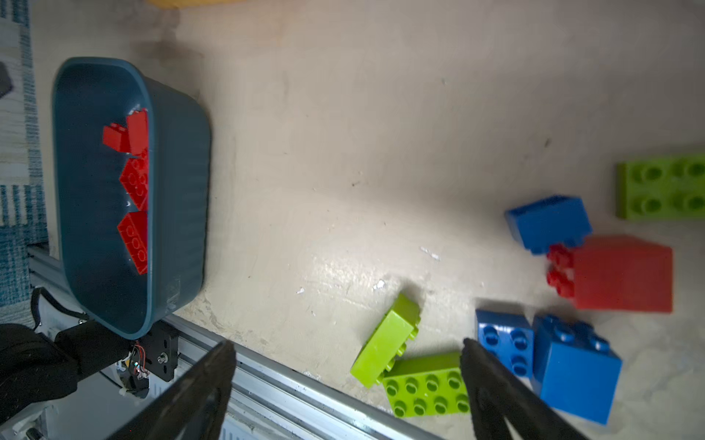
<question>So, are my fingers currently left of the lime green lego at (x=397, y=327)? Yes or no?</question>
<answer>yes</answer>
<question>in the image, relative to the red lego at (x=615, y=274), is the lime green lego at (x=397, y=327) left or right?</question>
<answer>left</answer>
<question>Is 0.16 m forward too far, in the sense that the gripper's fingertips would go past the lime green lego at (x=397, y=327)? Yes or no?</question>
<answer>yes</answer>
